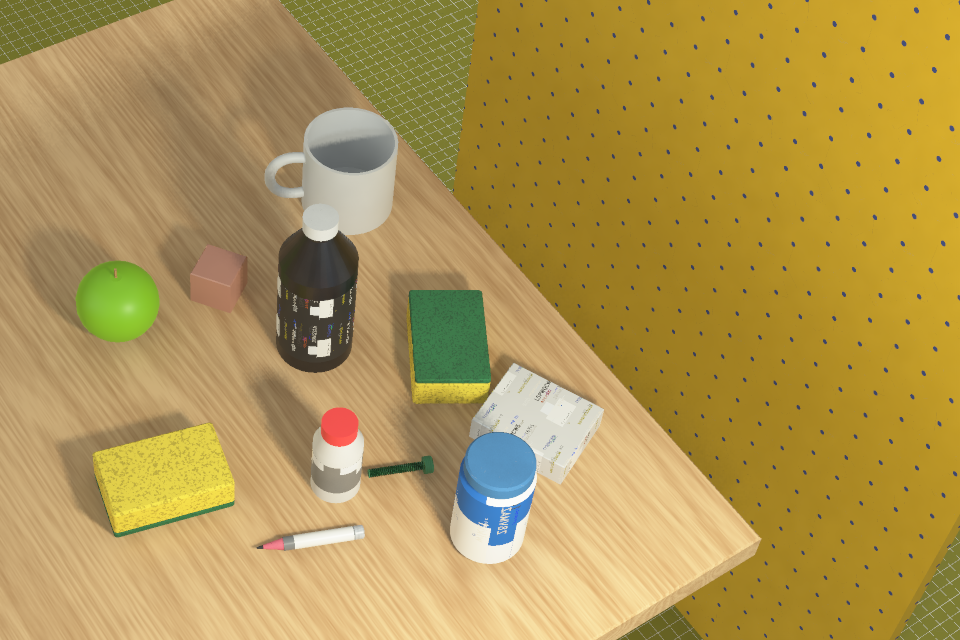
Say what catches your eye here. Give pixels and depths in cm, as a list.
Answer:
- box (540, 419): 158.6 cm
- cube (218, 278): 163.2 cm

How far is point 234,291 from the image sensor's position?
1.646 metres

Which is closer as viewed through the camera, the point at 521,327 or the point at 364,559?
the point at 364,559

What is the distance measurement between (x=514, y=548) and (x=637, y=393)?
32.61 inches

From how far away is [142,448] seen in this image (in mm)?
1516

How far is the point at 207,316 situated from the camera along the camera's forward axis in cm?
165.3

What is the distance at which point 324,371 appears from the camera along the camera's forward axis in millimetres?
1627

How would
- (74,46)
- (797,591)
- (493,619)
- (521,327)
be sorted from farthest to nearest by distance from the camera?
(797,591) → (74,46) → (521,327) → (493,619)

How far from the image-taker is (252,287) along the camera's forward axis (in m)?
1.679

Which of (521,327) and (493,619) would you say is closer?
(493,619)

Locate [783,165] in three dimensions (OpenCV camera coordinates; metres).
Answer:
(0.309, -0.157, 1.876)

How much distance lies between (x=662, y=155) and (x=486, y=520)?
27.85 inches

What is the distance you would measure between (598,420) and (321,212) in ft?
0.997

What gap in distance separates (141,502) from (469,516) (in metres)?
0.265

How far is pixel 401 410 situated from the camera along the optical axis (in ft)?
5.281

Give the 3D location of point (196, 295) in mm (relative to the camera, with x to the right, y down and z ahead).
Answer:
(-254, -22, 1653)

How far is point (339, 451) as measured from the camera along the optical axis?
149.2 cm

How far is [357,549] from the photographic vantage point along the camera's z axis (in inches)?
59.72
